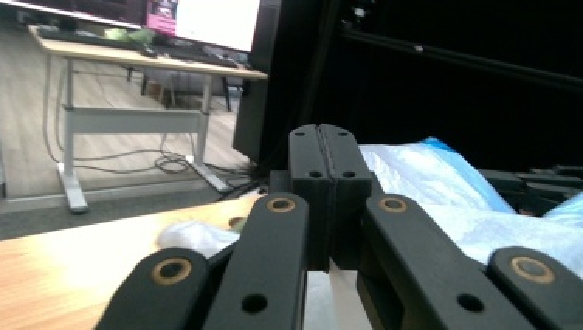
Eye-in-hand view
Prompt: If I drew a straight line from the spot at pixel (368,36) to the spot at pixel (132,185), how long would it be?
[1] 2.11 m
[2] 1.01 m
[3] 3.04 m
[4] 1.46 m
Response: 4

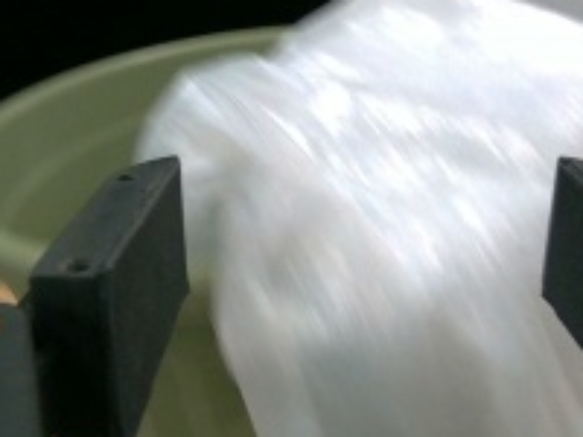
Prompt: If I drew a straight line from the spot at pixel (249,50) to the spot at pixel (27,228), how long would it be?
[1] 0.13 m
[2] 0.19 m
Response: 1

